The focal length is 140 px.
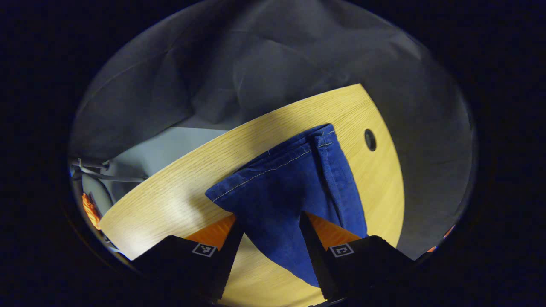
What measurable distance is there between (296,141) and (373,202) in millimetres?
266

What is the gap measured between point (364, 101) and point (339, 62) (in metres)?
0.160

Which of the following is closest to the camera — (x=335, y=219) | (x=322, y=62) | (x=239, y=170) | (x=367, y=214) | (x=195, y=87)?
(x=239, y=170)

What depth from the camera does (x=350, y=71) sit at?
28.9cm

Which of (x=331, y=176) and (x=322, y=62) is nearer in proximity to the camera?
(x=331, y=176)

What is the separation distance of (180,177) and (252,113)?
59.3cm

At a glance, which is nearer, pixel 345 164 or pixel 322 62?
pixel 345 164

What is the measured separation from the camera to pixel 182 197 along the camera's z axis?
0.118 metres

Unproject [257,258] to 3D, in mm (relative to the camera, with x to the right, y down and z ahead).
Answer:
(-21, 158, 136)

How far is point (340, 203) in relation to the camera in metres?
0.183

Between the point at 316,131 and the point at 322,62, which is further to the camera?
the point at 322,62

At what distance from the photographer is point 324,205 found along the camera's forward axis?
17.5 cm

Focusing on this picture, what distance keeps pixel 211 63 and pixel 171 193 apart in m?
0.457

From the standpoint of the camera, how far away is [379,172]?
26.4cm

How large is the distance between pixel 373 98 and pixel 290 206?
0.424m

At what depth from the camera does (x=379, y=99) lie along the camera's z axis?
282mm

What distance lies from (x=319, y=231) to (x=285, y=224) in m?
0.065

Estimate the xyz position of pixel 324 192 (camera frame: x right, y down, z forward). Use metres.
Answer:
(0.074, 0.057, 0.177)

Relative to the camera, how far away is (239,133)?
154 mm

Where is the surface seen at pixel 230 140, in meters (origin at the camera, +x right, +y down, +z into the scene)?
(-0.047, -0.021, 0.149)

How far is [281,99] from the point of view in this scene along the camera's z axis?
0.518 m

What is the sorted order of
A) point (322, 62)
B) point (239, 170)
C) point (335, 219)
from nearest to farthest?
point (239, 170)
point (335, 219)
point (322, 62)

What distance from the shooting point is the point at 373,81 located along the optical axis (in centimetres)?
25.9
